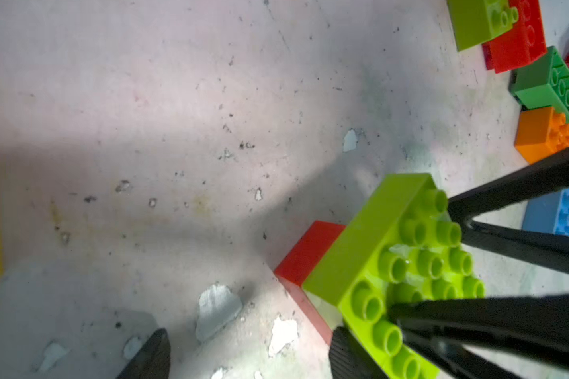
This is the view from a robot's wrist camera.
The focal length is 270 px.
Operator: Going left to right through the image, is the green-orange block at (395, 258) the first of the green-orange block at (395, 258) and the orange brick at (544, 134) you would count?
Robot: yes
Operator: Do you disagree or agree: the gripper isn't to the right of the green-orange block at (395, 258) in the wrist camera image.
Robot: agree
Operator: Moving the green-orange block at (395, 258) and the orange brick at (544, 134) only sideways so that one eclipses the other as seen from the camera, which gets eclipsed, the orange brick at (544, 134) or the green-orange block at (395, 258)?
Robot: the orange brick
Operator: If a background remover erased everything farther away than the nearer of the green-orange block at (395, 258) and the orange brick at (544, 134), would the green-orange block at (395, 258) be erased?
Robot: no
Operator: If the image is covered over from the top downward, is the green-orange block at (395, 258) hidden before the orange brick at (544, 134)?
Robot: no
